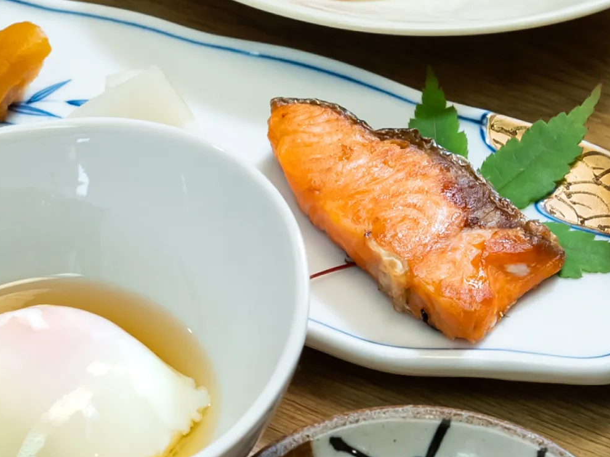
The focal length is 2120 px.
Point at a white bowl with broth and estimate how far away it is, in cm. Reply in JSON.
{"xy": [93, 258], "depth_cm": 49.1}
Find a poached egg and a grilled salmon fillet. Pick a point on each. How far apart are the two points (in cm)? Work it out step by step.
Poached egg: at (39, 400), depth ≈ 44.9 cm
Grilled salmon fillet: at (411, 216), depth ≈ 50.0 cm
Offset in the image plane ≈ 9.0 cm
Depth offset = 50.0 - 44.9 = 5.1 cm
Total distance = √(offset in the image plane² + depth offset²) = √(9.0² + 5.1²) = 10.3 cm
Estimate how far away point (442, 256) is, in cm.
49.0
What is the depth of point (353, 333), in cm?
48.9
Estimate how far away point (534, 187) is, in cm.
52.3
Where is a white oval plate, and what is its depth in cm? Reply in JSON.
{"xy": [234, 121], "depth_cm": 54.8}
